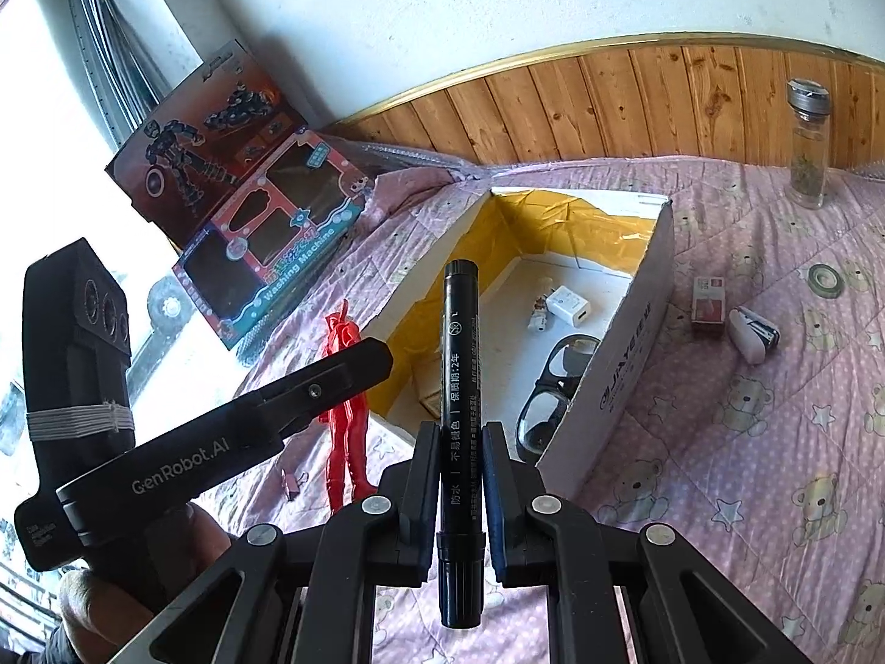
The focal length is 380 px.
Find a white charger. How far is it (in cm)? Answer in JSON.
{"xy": [569, 307], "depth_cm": 39.9}
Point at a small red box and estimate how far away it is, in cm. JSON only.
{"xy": [706, 301], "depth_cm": 32.9}
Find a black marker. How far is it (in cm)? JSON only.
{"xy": [459, 362], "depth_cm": 12.9}
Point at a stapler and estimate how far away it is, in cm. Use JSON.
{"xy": [754, 334], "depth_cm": 27.3}
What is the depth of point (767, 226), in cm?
35.8
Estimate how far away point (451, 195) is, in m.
0.74
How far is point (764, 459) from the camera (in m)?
0.22
